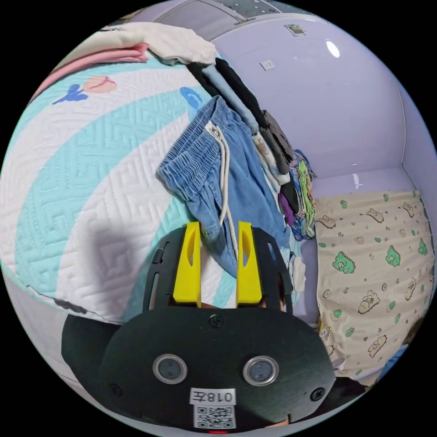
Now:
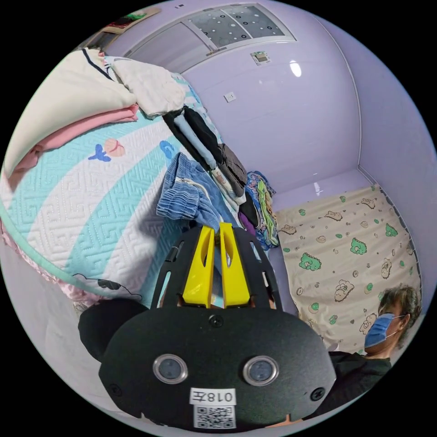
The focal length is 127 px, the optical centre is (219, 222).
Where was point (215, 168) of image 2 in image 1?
[257, 133]
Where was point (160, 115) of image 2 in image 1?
[182, 64]
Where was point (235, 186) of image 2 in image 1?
[279, 160]
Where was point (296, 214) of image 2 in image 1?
[337, 205]
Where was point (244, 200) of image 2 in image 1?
[288, 179]
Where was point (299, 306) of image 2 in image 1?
[322, 310]
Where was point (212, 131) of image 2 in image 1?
[251, 92]
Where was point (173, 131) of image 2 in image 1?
[200, 82]
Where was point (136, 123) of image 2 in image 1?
[145, 64]
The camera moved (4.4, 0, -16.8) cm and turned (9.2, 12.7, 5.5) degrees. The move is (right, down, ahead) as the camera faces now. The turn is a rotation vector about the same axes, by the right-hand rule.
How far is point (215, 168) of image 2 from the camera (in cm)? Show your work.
In image 1: (257, 133)
Lens distortion: too large to triangulate
Depth by eye ≈ 73.0 cm
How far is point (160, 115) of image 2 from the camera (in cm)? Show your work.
In image 1: (182, 64)
Lens distortion: too large to triangulate
Depth by eye ≈ 41.2 cm
